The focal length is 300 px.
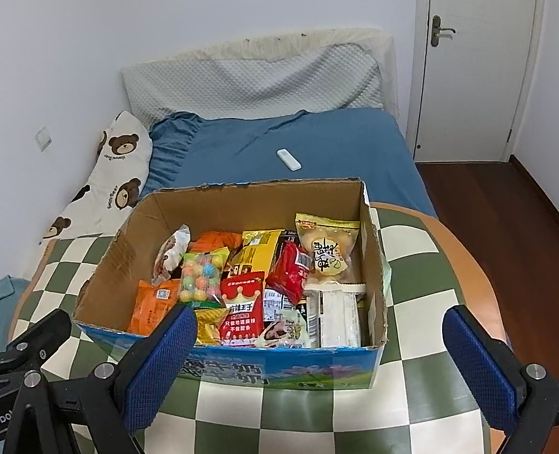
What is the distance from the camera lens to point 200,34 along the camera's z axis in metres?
1.508

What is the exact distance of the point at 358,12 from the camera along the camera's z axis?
133.7 cm

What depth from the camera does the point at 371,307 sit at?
1.081ft

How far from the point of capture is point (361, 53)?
1470 mm

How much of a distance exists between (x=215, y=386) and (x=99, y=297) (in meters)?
0.198

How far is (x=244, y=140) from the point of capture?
1.774 metres

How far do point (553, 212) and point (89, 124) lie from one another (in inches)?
113.73

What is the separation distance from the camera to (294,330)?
342 millimetres

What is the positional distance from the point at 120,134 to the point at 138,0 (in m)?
0.877

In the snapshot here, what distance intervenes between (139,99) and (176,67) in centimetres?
34.5

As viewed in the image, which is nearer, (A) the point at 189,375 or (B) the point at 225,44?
(A) the point at 189,375

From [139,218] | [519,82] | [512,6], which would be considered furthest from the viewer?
[519,82]

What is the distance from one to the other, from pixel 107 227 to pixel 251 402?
1.186m

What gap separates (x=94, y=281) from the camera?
0.353m

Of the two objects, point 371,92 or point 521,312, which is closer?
point 521,312

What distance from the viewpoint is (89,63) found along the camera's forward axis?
50.86 inches

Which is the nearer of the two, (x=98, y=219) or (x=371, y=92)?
(x=98, y=219)

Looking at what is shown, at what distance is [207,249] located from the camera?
462 mm

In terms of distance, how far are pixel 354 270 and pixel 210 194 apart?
0.251 meters

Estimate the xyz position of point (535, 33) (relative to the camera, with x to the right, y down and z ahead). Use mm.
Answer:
(1568, -1250, 1034)

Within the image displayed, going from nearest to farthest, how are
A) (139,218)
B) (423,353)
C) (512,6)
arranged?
(423,353)
(139,218)
(512,6)

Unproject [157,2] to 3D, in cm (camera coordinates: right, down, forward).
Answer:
(-80.5, -135.3, 132.5)

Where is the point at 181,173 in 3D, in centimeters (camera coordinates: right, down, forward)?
(-54.7, -29.1, 157.6)
